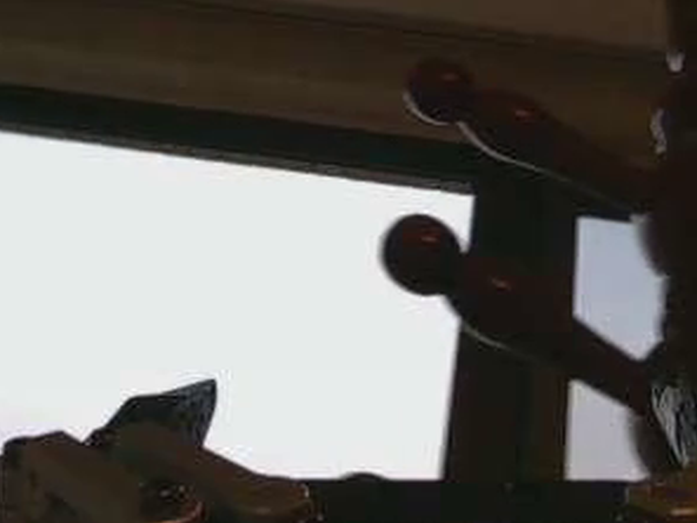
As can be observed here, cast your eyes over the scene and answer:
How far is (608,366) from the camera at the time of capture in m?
0.337

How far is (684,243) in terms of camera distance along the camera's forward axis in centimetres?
35.9

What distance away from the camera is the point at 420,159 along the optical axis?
1577 millimetres

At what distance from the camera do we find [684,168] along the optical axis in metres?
0.368
